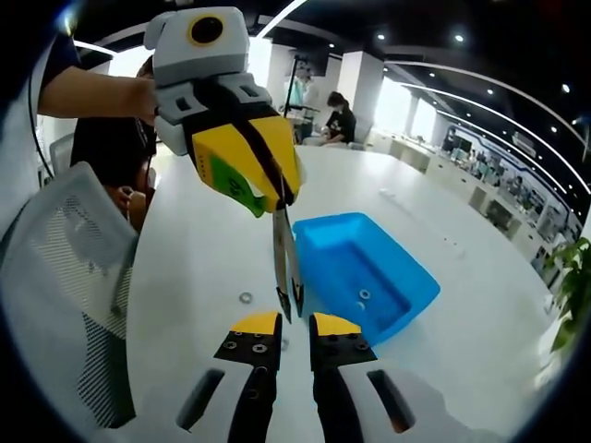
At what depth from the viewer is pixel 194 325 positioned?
6.31 inches

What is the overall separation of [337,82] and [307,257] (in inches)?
187.09

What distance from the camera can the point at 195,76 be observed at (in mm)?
98

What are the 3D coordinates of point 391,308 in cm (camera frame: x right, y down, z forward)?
(11.9, 10.3, 20.9)

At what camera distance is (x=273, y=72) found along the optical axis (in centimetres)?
317.6

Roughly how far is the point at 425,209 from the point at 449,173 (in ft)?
7.299

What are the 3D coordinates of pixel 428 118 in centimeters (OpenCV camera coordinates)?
(382.7, -312.3, 405.3)

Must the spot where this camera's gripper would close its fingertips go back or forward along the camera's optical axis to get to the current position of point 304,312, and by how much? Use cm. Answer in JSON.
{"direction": "forward", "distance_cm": 7.4}

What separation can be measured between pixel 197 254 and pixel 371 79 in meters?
4.657

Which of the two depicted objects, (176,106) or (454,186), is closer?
(176,106)

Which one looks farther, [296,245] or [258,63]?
[258,63]

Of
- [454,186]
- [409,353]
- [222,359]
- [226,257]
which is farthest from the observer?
[454,186]

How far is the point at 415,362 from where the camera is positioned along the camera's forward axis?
0.149 metres

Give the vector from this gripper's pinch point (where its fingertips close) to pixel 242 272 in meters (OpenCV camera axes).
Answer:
(-0.071, -0.005, 0.105)

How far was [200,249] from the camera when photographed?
0.248 meters

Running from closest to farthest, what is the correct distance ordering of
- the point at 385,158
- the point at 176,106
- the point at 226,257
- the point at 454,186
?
1. the point at 176,106
2. the point at 226,257
3. the point at 385,158
4. the point at 454,186

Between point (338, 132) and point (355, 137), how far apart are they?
0.275 meters

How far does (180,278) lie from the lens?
0.665 ft

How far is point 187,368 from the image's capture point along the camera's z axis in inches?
4.78

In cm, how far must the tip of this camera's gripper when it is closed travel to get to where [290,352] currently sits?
6.8

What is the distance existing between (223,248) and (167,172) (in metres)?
0.367

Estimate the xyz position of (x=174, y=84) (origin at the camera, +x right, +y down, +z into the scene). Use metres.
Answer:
(-0.089, -0.104, 0.094)

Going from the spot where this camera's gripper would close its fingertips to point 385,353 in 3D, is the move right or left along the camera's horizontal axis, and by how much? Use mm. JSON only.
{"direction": "right", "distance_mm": 92}

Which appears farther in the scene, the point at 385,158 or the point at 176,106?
the point at 385,158

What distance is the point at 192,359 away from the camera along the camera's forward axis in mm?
131

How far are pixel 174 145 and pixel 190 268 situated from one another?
17.6 cm

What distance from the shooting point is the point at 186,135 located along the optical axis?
0.271ft
